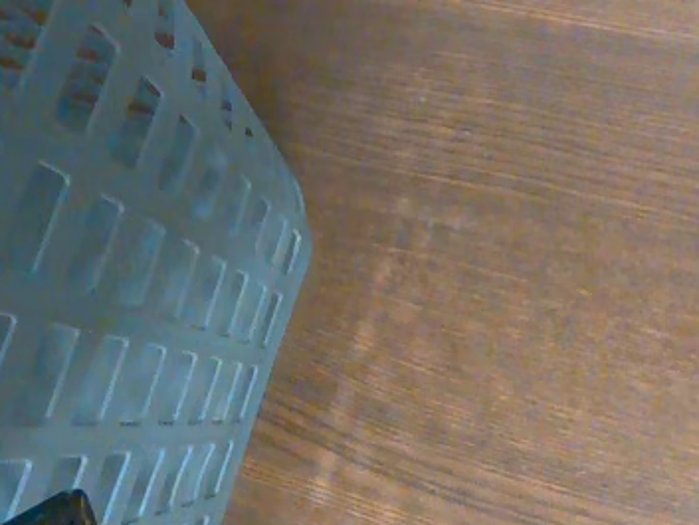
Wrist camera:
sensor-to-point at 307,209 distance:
15.2 inches.
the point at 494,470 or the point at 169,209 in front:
The point at 169,209.
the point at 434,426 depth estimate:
12.9 inches.
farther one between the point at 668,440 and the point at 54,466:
The point at 668,440.
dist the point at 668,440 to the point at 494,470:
3.4 inches.
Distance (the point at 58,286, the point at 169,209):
2.1 inches.
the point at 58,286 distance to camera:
6.9 inches.
